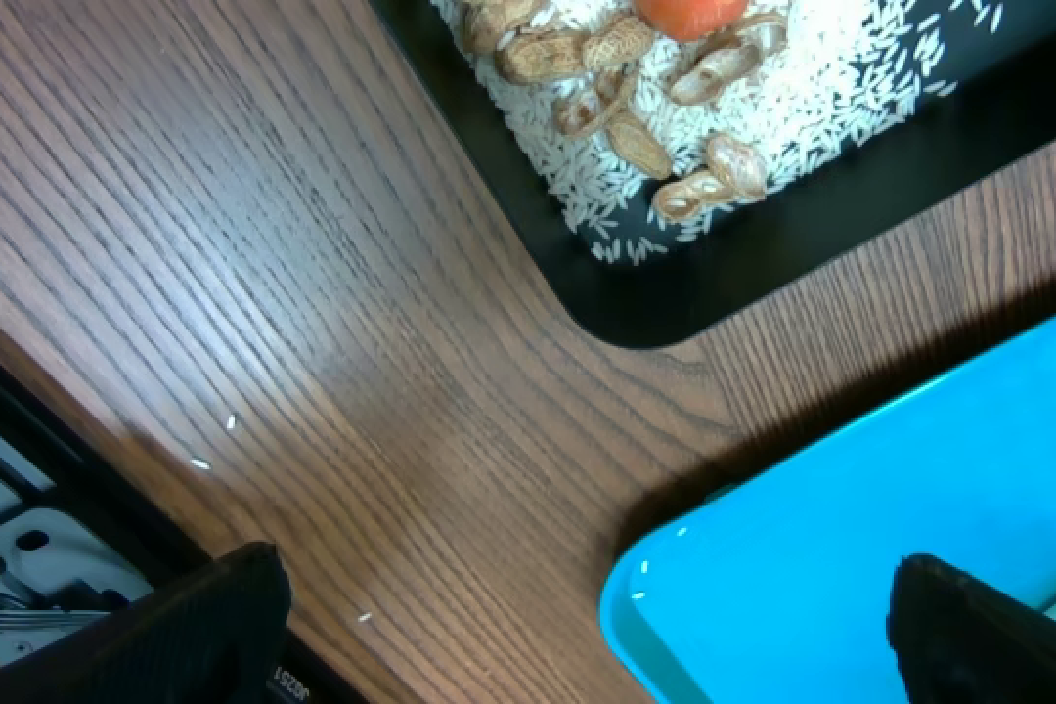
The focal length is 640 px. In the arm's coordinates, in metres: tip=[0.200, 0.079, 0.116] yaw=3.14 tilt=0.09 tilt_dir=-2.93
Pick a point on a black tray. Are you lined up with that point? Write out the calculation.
Black tray: at (1051, 75)
Going straight down, the gripper lands at: (554, 298)
Gap right in the image ≈ 0.137 m
Gap up in the image ≈ 0.068 m
Image right, in the arm's axes = (cos(yaw), sin(yaw)) = (cos(3.14), sin(3.14)) = (-1.000, 0.002)
Image up, in the arm's axes = (-sin(yaw), cos(yaw)) = (-0.002, -1.000)
Move = gap right × image right + gap up × image up = 0.137 × (-1.000, 0.002) + 0.068 × (-0.002, -1.000) = (-0.137, -0.068) m
Goal = tip + move = (0.200, 0.079) + (-0.137, -0.068) = (0.063, 0.011) m
Length of the move = √((-0.137)² + (-0.068)²) = 0.153 m
Lined up (within 0.02 m)? 0.153 ≥ 0.02, so no
